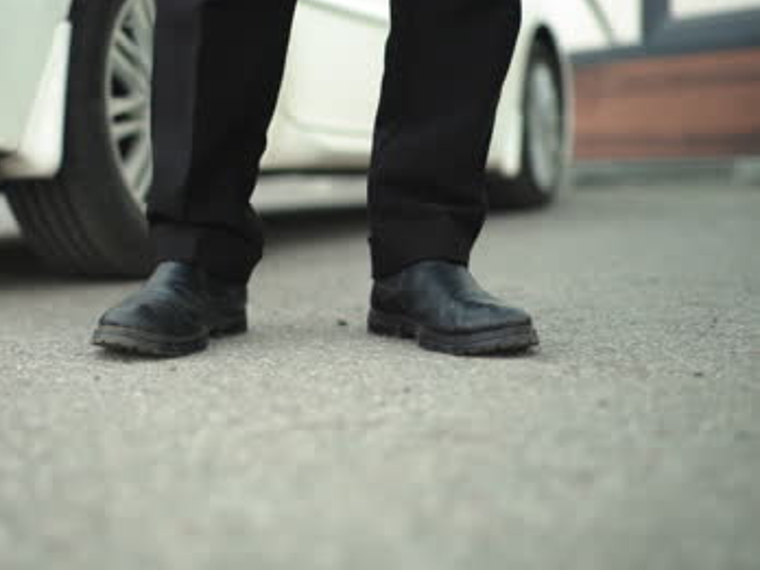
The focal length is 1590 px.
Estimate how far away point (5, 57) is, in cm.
295.4
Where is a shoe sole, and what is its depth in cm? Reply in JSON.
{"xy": [457, 341], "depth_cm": 238.6}
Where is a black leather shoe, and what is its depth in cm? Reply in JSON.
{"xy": [448, 313], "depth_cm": 242.0}
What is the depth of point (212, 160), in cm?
251.4
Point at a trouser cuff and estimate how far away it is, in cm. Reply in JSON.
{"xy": [422, 243], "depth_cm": 251.0}
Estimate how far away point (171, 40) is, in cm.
249.7
